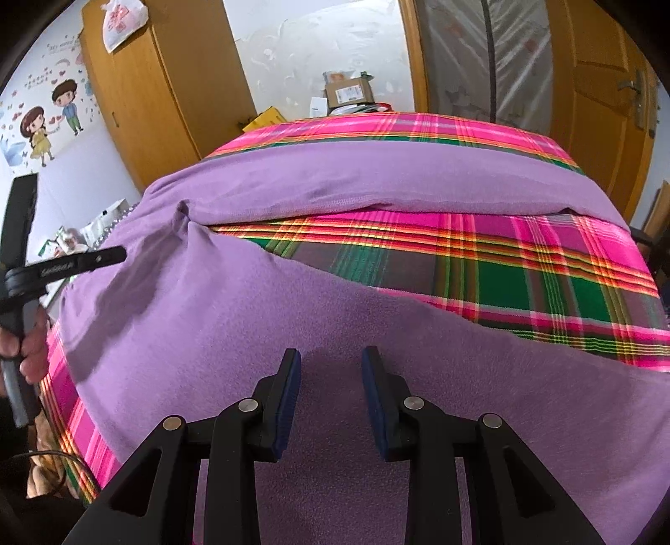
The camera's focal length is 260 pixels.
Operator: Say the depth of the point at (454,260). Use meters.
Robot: 0.164 meters
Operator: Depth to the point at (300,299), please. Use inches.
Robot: 6.2 inches
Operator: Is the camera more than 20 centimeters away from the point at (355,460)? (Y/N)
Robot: N
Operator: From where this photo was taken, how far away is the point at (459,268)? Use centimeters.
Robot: 15.9 centimeters
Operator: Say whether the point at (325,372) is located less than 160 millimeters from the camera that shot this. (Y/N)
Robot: Y
